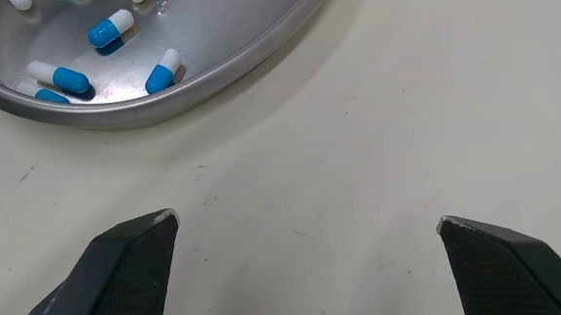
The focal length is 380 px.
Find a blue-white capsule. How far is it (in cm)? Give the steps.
Position in the image: (72, 81)
Edge pixels: (27, 66), (89, 87)
Apparent size = √((89 − 27)² + (87 − 66)²) = 65 px
True size ≈ 2.4 cm
Distance from the camera = focal length × true size ÷ apparent size = 380 × 2.4 ÷ 65 = 14.0 cm
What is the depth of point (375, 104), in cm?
15.7
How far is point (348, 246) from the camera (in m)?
0.136
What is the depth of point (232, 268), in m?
0.131
